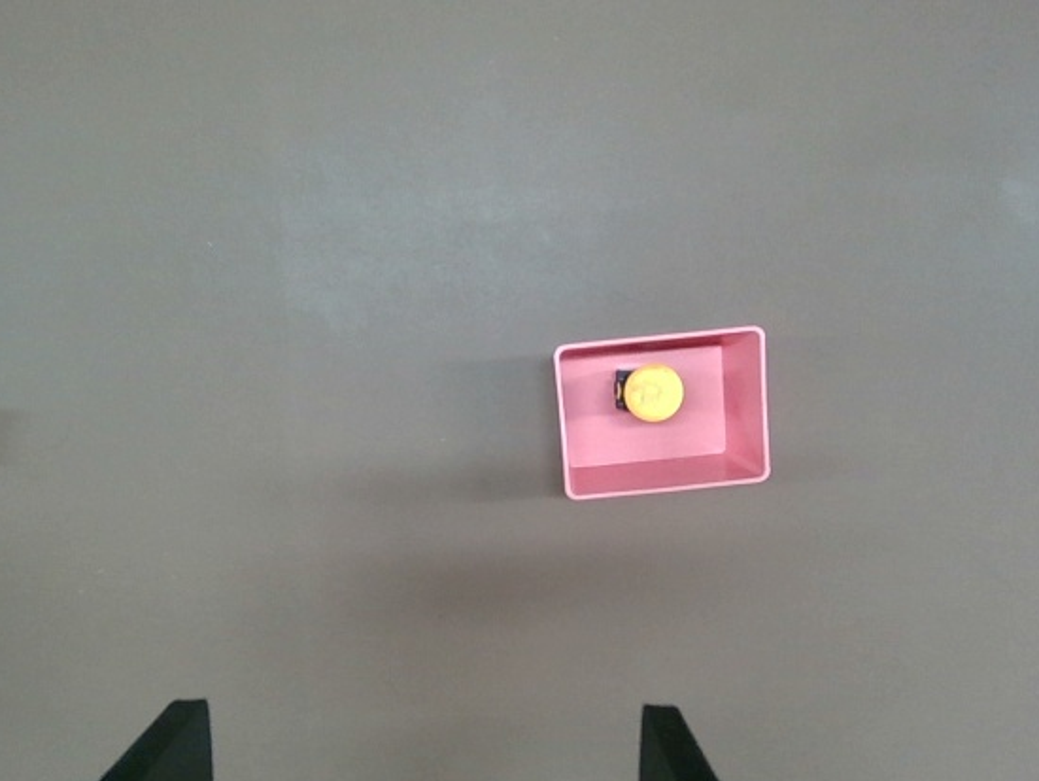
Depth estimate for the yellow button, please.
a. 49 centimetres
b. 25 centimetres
a. 49 centimetres
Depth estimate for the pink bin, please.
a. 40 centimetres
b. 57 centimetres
b. 57 centimetres
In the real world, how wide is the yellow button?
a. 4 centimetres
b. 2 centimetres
a. 4 centimetres
